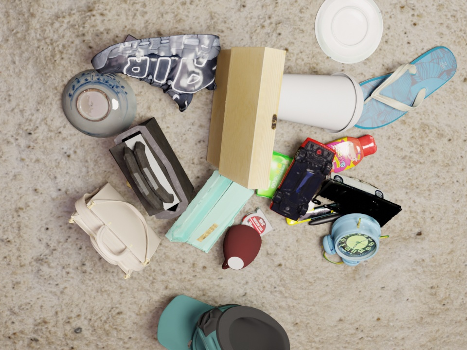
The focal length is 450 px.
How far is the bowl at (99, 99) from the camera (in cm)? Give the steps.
Edges: (61, 103), (136, 103)
Real size parallel to the image plane ≈ 15.5 cm
Size in the image = 136 − 61 = 75 px
Distance from the camera = focal length × real size / size in the image = 450 × 15.5 / 75 = 93.0 cm
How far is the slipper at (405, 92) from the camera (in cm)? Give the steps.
Edges: (362, 109), (456, 64)
Real size parallel to the image plane ≈ 23.6 cm
Size in the image = √((456 − 362)² + (109 − 64)²) = 104 px
Distance from the camera = focal length × real size / size in the image = 450 × 23.6 / 104 = 102.1 cm
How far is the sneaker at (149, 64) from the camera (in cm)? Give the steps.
Edges: (91, 62), (216, 62)
Real size parallel to the image plane ≈ 25.3 cm
Size in the image = 216 − 91 = 125 px
Distance from the camera = focal length × real size / size in the image = 450 × 25.3 / 125 = 91.1 cm
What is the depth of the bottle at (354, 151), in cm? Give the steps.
Edges: (332, 162), (376, 147)
Real size parallel to the image plane ≈ 10.7 cm
Size in the image = √((376 − 332)² + (162 − 147)²) = 46 px
Distance from the camera = focal length × real size / size in the image = 450 × 10.7 / 46 = 104.7 cm
